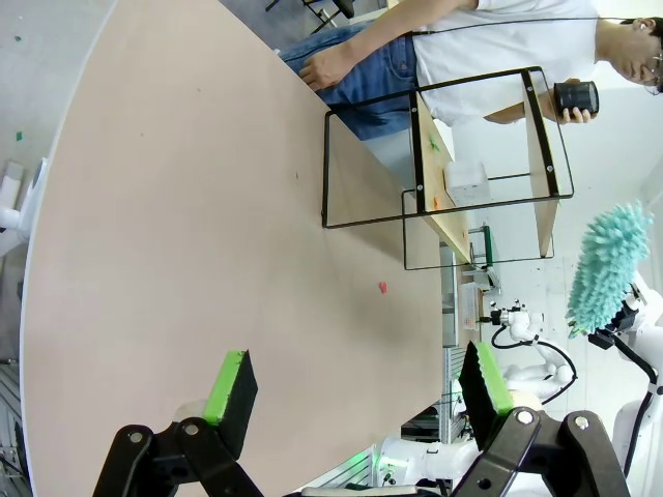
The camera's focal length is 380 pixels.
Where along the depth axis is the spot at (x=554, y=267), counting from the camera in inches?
The z-distance from the camera to the spot at (x=554, y=267) is 119.7 inches.
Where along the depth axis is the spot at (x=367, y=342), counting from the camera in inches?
The z-distance from the camera to the spot at (x=367, y=342) is 26.4 inches.
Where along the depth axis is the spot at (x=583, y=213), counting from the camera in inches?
The z-distance from the camera to the spot at (x=583, y=213) is 116.4 inches.
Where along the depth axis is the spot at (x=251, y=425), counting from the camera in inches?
The z-distance from the camera to the spot at (x=251, y=425) is 15.0 inches.
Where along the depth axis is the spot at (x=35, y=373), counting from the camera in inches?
The z-distance from the camera to the spot at (x=35, y=373) is 7.5 inches.
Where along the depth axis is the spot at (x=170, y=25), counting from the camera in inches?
The z-distance from the camera to the spot at (x=170, y=25) is 12.6 inches.
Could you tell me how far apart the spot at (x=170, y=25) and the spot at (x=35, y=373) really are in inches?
A string stretched from the spot at (x=170, y=25) to the spot at (x=35, y=373) would measure 13.8 inches.
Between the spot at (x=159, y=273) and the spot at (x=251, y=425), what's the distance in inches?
Between the spot at (x=159, y=273) and the spot at (x=251, y=425), the distance is 7.8 inches.
